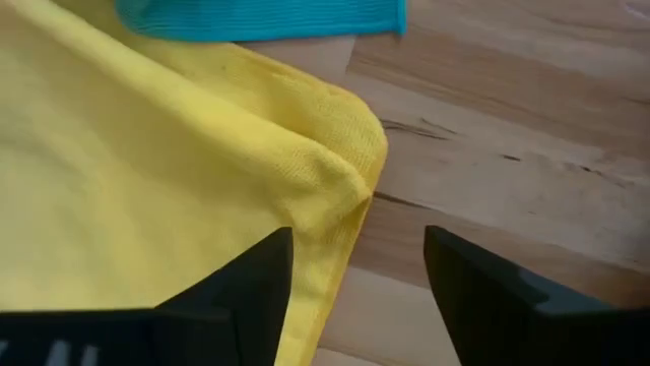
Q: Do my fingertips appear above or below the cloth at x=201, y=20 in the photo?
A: Below.
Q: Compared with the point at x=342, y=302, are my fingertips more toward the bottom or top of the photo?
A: Top.
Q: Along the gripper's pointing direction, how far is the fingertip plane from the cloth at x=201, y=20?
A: 3.6 in.
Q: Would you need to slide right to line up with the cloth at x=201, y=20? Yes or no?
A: No.
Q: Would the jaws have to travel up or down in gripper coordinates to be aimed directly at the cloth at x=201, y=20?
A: Up.
